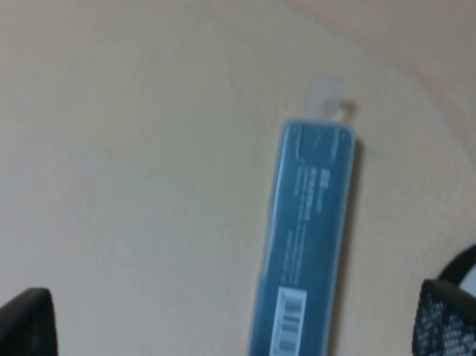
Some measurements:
fingertip-to-case lateral offset: right by 3.5cm
the case approach depth from the jaw tips: 7.7cm
